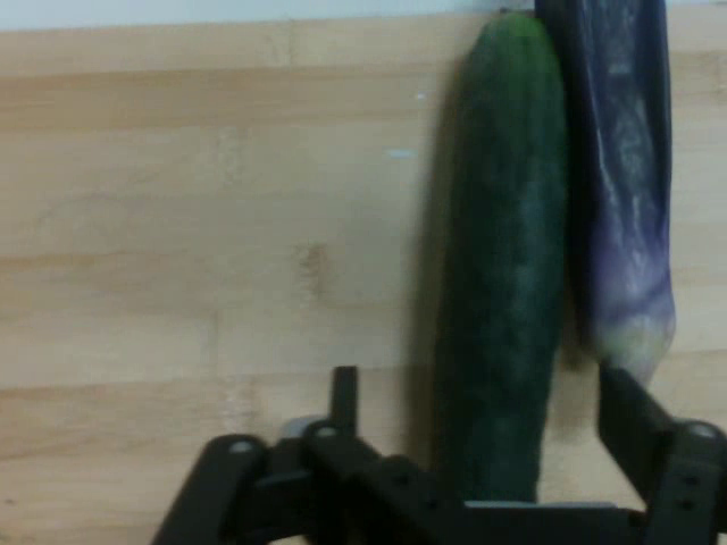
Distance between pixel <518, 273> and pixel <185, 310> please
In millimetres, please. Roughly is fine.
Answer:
123 millimetres
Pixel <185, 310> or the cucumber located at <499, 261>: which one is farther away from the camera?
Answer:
pixel <185, 310>
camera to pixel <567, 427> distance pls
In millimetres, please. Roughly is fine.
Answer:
251 millimetres
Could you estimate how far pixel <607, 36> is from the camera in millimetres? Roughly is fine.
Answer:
238 millimetres
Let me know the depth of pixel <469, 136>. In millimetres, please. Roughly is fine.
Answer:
243 millimetres
